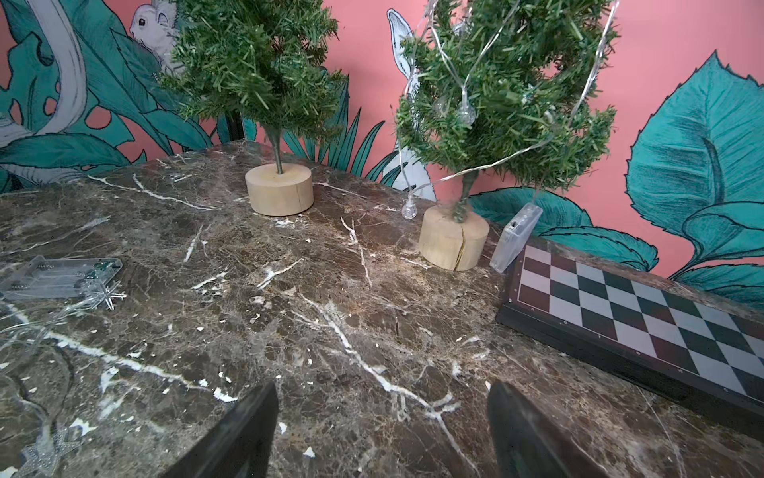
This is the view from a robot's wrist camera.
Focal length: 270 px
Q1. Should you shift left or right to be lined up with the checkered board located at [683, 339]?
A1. The side of the gripper that the checkered board located at [683, 339] is on is the right.

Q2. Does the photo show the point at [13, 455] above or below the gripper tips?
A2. In the photo, the point at [13, 455] is below the gripper tips.

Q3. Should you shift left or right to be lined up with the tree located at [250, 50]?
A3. The side of the gripper that the tree located at [250, 50] is on is the left.

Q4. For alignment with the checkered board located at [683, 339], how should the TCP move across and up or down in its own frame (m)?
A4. In the gripper frame, pointing the fingers straight at the checkered board located at [683, 339] calls for a shift of 0.32 m right and 0.12 m down.

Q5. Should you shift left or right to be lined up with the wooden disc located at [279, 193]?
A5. The side of the gripper that the wooden disc located at [279, 193] is on is the left.

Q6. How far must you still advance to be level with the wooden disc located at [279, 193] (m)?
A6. Along the gripper's pointing direction, the wooden disc located at [279, 193] lies ahead of the fingertips by 0.35 m.

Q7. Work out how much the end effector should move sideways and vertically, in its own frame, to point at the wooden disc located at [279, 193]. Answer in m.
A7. The sideways and vertical offset from the gripper's axis to the wooden disc located at [279, 193] is 0.16 m left and 0.03 m down.

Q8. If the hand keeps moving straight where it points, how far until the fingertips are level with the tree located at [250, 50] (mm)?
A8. To be level with the tree located at [250, 50], the gripper must still advance 288 mm.

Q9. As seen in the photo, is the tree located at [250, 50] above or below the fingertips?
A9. In the photo, the tree located at [250, 50] is above the fingertips.

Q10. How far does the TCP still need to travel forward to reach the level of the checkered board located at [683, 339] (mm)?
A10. The forward distance from the fingertips along the gripper's pointing direction to the checkered board located at [683, 339] is 149 mm.

